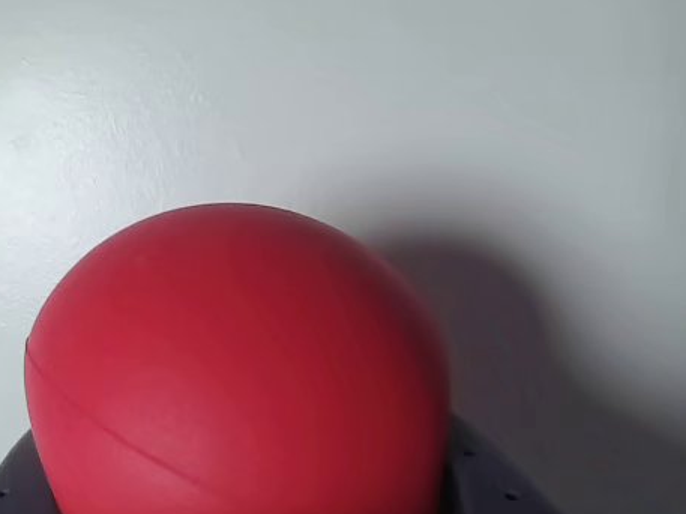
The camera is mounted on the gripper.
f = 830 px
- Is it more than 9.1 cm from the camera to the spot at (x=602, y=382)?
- Yep.
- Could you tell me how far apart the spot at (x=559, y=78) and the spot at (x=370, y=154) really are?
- A straight line from the spot at (x=559, y=78) to the spot at (x=370, y=154) would be 4.9 cm long.
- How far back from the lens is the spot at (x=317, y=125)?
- The photo places the spot at (x=317, y=125) at a depth of 19.1 cm.
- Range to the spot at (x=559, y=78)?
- Relative to the camera, the spot at (x=559, y=78) sits at a depth of 18.6 cm.
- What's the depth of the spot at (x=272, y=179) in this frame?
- From the viewpoint of this photo, the spot at (x=272, y=179) is 19.3 cm away.
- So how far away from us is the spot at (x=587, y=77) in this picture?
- The depth of the spot at (x=587, y=77) is 18.5 cm.
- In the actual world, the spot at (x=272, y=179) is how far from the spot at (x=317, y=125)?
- As the crow flies, the spot at (x=272, y=179) to the spot at (x=317, y=125) is 1.7 cm.
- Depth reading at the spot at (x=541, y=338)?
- The range from the camera to the spot at (x=541, y=338) is 19.2 cm.
